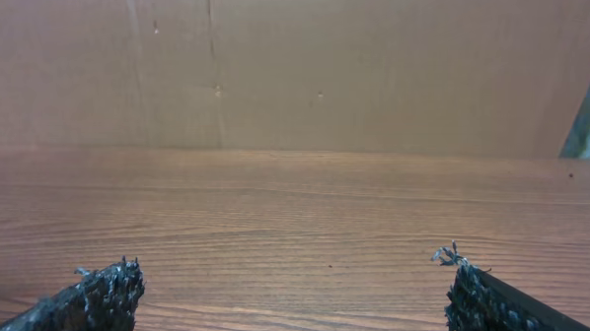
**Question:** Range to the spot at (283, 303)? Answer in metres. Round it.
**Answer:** About 0.31 m

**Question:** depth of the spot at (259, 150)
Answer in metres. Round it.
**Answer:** About 0.64 m

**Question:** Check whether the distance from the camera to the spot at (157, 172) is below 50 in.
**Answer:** Yes

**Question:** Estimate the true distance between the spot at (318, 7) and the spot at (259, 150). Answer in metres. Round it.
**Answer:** About 0.28 m

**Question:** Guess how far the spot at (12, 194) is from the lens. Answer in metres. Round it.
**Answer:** About 0.49 m

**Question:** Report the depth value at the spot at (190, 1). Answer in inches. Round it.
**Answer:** About 21 in

